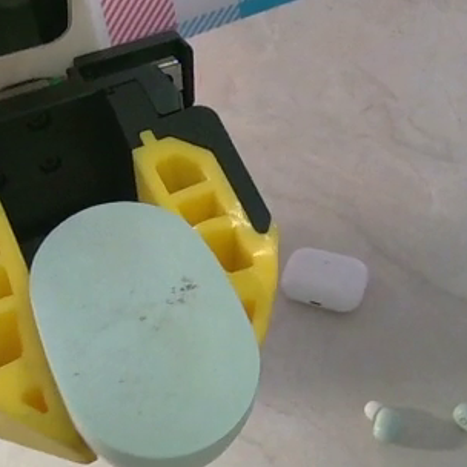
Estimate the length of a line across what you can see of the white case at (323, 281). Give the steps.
Actual size ≈ 4.2 cm
Edges: (317, 306), (331, 252)
Size in the image = √((331 - 317)² + (306 - 252)²) = 56 px
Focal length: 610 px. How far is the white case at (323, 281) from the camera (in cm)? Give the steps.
Depth = focal length · actual size / size in the image = 610 · 4.2 / 56 = 45.8 cm
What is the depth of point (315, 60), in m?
0.65
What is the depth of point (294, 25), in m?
0.69
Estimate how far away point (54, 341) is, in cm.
11.8
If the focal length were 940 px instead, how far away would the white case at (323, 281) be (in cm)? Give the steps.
Depth = focal length · actual size / size in the image = 940 · 4.2 / 56 = 70.5 cm
